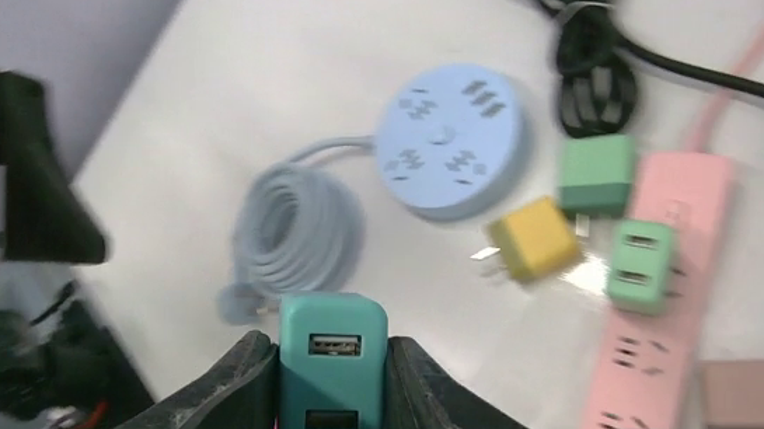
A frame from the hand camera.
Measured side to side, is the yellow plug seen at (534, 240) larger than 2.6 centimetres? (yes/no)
Yes
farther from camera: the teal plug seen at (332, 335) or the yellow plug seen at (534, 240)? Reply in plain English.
Between the teal plug seen at (332, 335) and the yellow plug seen at (534, 240), the one lying at greater depth is the yellow plug.
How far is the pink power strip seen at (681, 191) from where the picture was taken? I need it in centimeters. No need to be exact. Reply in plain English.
The pink power strip seen at (681, 191) is at a depth of 30 centimetres.
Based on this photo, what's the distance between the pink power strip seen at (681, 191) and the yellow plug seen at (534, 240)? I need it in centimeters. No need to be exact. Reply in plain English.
Measured point to point, the pink power strip seen at (681, 191) and the yellow plug seen at (534, 240) are 8 centimetres apart.
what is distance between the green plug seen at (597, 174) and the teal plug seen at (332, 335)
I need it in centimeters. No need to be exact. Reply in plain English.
The green plug seen at (597, 174) and the teal plug seen at (332, 335) sit about 26 centimetres from each other.
